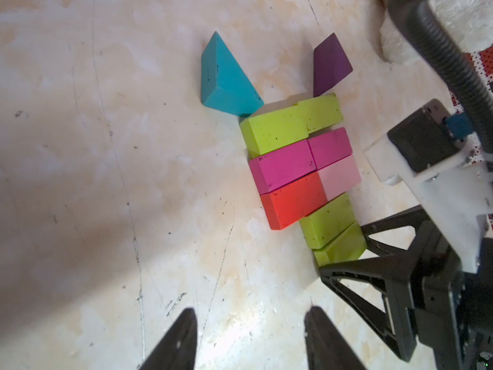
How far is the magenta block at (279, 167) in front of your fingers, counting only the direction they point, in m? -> 0.12 m
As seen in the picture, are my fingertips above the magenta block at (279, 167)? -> No
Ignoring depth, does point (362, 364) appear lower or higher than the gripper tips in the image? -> Lower
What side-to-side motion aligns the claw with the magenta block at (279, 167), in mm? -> Right by 24 mm
